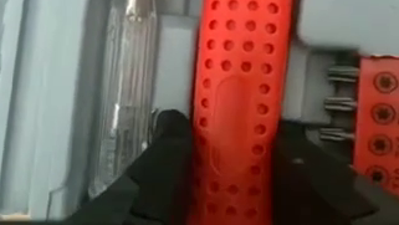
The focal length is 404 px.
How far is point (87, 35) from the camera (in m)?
0.10
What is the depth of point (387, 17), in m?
0.09
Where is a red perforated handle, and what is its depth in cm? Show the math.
Location: (236, 34)
Edges: (196, 56), (287, 64)
Span in pixels = √((287 − 196)² + (64 − 56)²) = 91 px
Real span ≈ 2.1 cm
Distance from the camera = focal length × real span / span in pixels = 404 × 2.1 / 91 = 9.3 cm
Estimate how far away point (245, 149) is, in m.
0.09
